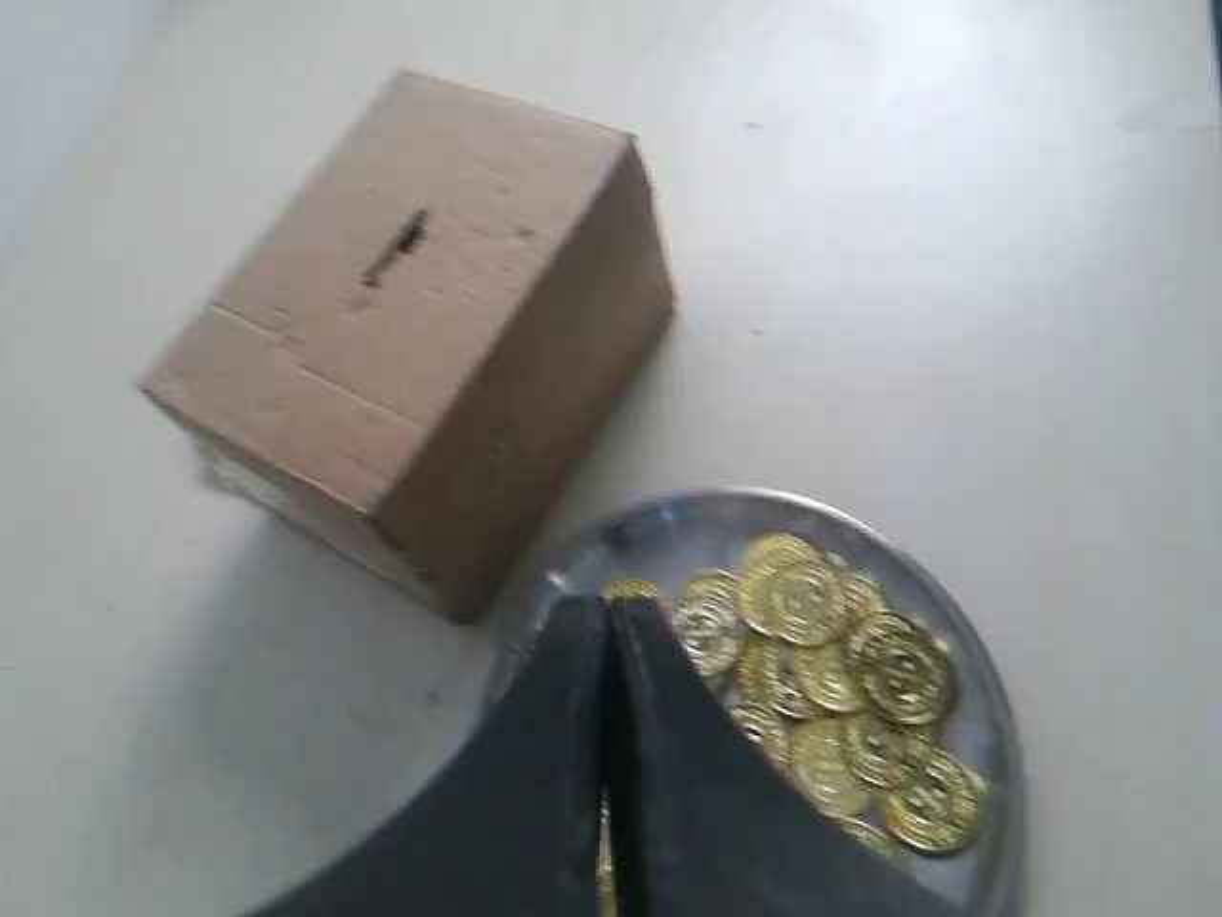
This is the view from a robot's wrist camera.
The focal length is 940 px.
object width the gold coin located at (936, 816) (cm)	3.2
the gold coin located at (936, 816) → the box located at (401, 377) length (cm)	24.7
the plate/the gold coin located at (936, 816) closer to camera	gold coin
